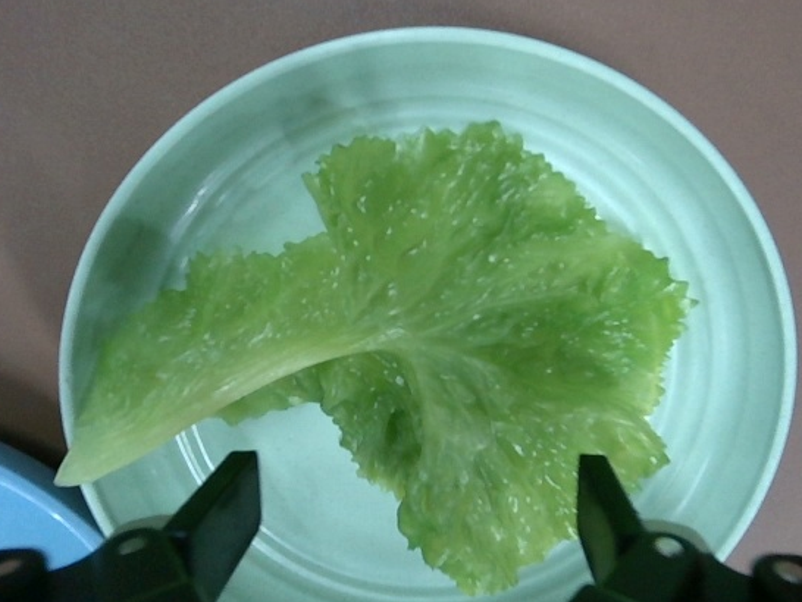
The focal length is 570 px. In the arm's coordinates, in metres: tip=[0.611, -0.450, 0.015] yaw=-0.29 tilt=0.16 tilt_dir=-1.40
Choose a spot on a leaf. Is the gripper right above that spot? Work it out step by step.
Leaf: at (419, 357)
Going straight down, the gripper lands at: (418, 488)
Gap right in the image ≈ 0.002 m
Gap up in the image ≈ 0.040 m
Image right, in the arm's axes = (cos(yaw), sin(yaw)) = (cos(-0.29), sin(-0.29)) = (0.958, -0.286)
Image up, in the arm's axes = (-sin(yaw), cos(yaw)) = (0.286, 0.958)
Move = gap right × image right + gap up × image up = 0.002 × (0.958, -0.286) + 0.040 × (0.286, 0.958) = (0.013, 0.038) m
New position = tip + move = (0.611, -0.450) + (0.013, 0.038) = (0.624, -0.412) m
Length of the move = √(0.013² + 0.038²) = 0.040 m
Lined up (within 0.02 m)? 0.040 ≥ 0.02, so no
